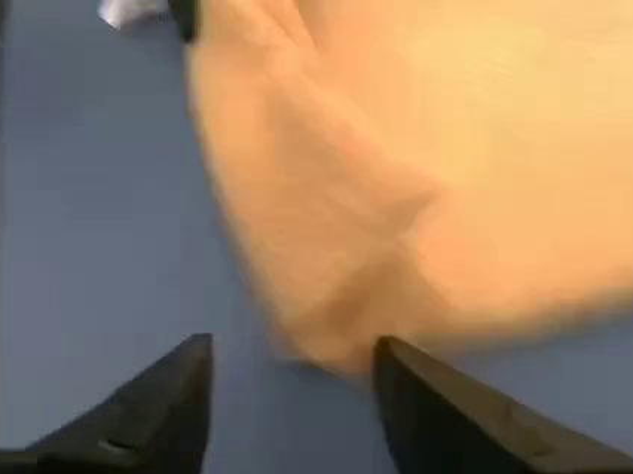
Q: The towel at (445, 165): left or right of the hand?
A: right
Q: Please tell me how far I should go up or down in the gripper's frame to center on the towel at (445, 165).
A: up by 0.036 m
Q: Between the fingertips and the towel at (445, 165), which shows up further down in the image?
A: the fingertips
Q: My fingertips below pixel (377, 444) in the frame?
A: no
